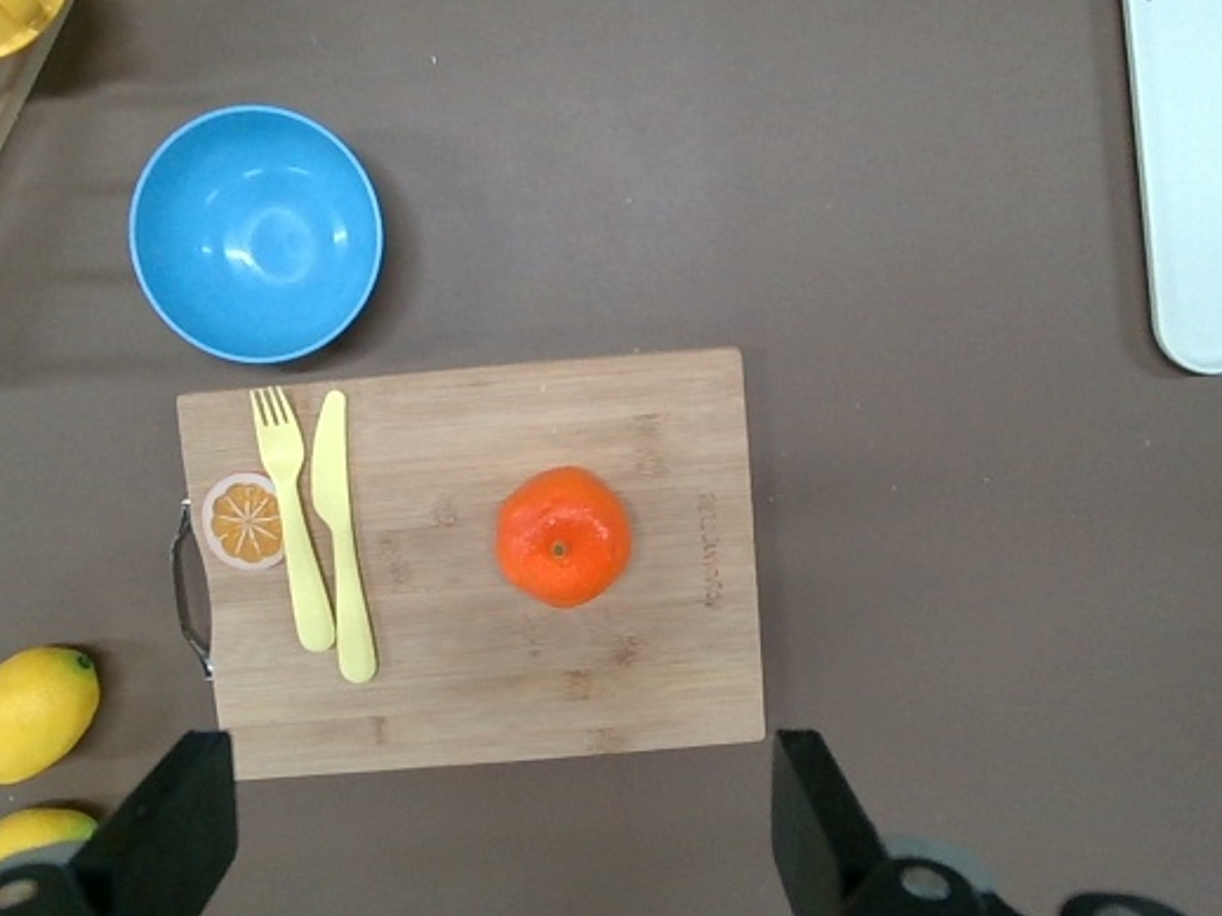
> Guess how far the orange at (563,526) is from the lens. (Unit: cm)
47.8 cm
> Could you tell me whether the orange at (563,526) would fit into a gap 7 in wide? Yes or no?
Yes
